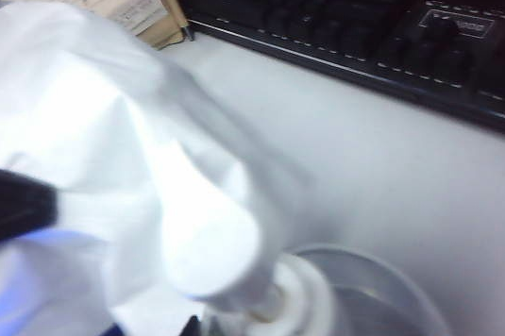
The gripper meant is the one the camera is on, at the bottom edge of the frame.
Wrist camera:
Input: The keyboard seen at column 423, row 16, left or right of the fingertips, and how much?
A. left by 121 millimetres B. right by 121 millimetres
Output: B. right by 121 millimetres
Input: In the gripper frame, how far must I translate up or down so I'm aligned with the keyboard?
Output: up by 12 millimetres
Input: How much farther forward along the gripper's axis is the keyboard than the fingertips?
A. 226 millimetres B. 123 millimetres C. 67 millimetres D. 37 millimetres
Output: A. 226 millimetres
